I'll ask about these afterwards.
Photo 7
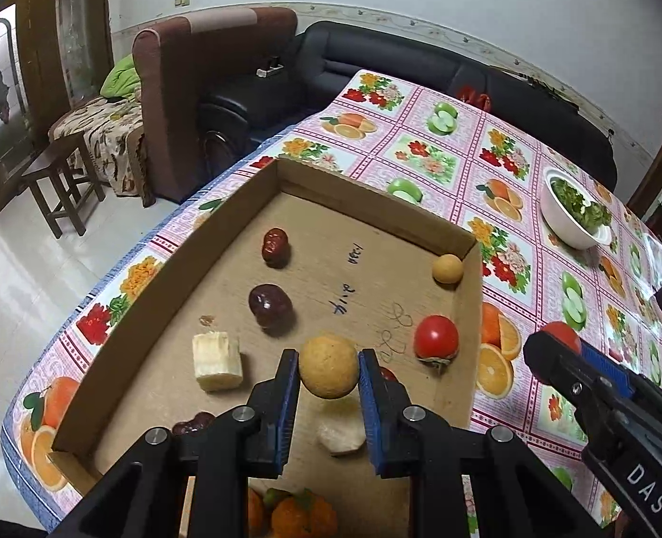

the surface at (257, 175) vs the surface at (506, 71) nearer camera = surface at (257, 175)
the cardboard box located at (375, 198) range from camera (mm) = 255
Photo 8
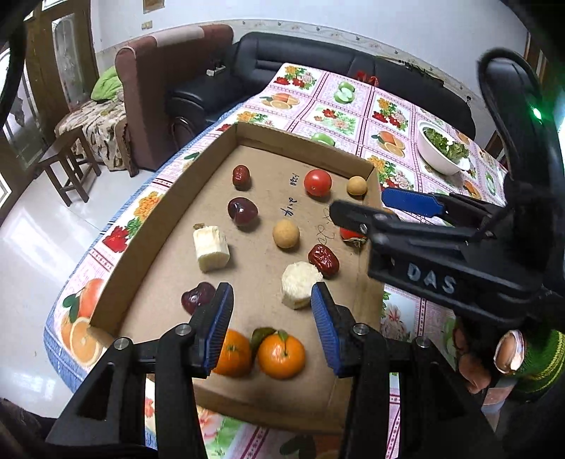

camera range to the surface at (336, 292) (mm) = 190
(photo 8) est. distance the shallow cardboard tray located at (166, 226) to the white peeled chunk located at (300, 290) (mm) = 140
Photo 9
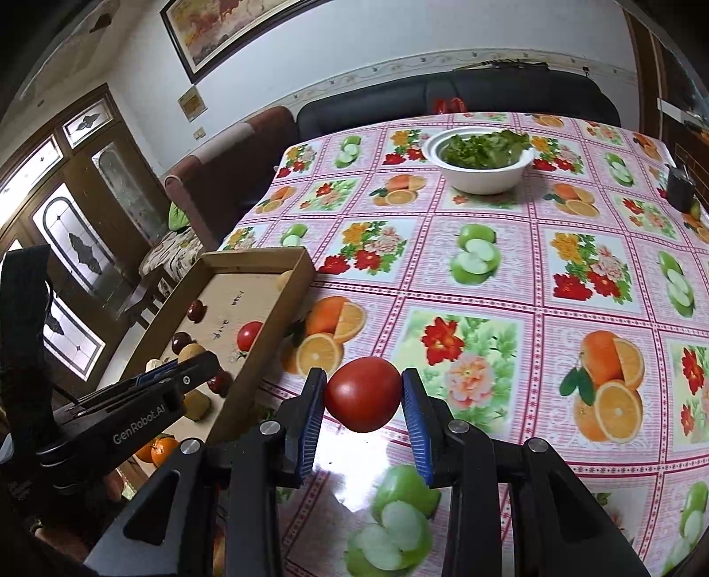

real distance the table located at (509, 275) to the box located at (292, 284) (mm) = 203
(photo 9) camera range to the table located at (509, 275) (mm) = 219
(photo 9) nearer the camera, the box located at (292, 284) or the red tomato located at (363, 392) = red tomato
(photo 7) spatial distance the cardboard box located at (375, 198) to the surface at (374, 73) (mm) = 362
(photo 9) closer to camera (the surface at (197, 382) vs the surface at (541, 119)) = surface at (197, 382)
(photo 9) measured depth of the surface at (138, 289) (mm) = 1410
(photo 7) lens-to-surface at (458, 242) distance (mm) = 248
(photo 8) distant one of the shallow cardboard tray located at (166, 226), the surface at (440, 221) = surface at (440, 221)
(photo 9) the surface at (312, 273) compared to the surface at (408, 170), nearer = surface at (312, 273)
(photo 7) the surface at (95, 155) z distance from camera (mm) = 1210
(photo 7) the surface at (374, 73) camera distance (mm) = 453
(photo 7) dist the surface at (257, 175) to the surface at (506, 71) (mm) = 1607
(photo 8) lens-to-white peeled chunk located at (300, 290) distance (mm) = 156
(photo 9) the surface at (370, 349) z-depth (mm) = 219
